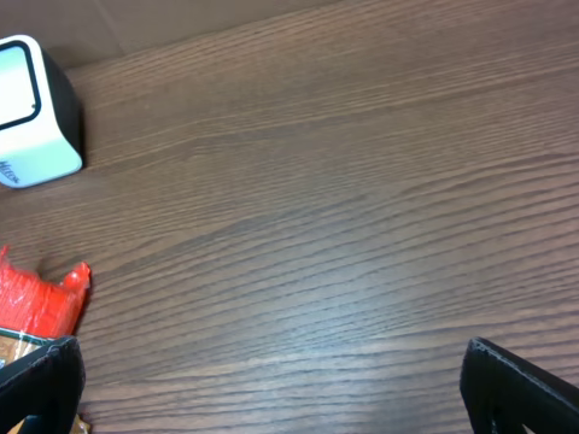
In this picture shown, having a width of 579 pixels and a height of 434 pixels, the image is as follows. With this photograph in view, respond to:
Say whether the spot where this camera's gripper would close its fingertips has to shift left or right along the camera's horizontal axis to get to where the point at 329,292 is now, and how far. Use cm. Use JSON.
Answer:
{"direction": "right", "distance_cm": 3.7}

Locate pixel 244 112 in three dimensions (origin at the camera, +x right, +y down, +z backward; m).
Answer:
(-0.048, -0.109, -0.408)

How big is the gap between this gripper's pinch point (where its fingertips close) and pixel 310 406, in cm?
21.7

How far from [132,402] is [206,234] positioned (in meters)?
0.15

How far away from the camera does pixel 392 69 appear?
409 millimetres

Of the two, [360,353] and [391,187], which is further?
[391,187]

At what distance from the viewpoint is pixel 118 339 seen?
32.1cm

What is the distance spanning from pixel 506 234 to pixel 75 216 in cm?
39.2

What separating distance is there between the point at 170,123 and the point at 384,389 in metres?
0.33

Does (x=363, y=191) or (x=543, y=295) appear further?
(x=363, y=191)

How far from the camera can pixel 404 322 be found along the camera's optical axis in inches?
11.90

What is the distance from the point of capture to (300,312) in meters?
0.31

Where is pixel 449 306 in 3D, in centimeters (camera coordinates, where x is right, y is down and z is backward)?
(12.1, 6.8, -30.3)

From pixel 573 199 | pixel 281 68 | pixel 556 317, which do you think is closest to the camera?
pixel 556 317

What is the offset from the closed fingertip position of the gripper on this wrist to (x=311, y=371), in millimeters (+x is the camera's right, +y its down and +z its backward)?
(21, 82, -200)

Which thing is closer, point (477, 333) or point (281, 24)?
point (477, 333)

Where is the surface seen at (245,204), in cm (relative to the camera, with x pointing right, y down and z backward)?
(-4.1, -1.2, -36.1)

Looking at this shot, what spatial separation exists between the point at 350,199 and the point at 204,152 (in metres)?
0.15

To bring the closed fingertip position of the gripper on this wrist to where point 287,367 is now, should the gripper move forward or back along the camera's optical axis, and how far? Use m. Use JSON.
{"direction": "forward", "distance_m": 0.203}

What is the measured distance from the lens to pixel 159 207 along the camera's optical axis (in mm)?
371

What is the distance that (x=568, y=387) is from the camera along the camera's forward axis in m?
0.07

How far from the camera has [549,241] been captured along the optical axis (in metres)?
0.32

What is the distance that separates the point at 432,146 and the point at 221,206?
0.663 ft

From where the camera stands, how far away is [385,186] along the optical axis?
35.3 cm

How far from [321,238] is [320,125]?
0.12 m

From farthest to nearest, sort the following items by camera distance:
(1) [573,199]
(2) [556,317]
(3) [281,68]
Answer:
(3) [281,68] → (1) [573,199] → (2) [556,317]

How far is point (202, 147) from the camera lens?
0.40 meters
